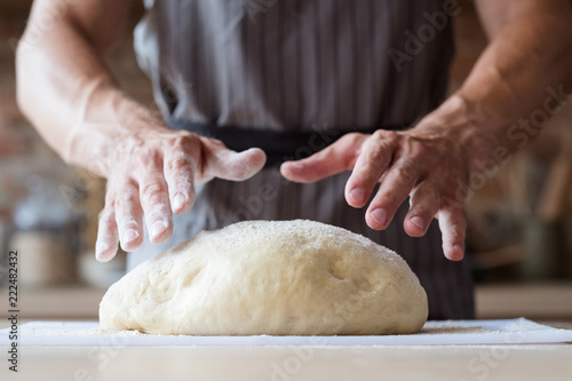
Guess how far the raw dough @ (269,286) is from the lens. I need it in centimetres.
82.7 centimetres.

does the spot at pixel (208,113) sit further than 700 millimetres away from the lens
Yes.

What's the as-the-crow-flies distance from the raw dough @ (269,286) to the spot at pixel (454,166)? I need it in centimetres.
24.2 centimetres.

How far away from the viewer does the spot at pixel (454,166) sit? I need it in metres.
0.972 metres.

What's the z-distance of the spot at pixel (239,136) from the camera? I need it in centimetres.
110.8 centimetres.

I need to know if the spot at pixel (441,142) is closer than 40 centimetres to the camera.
No.

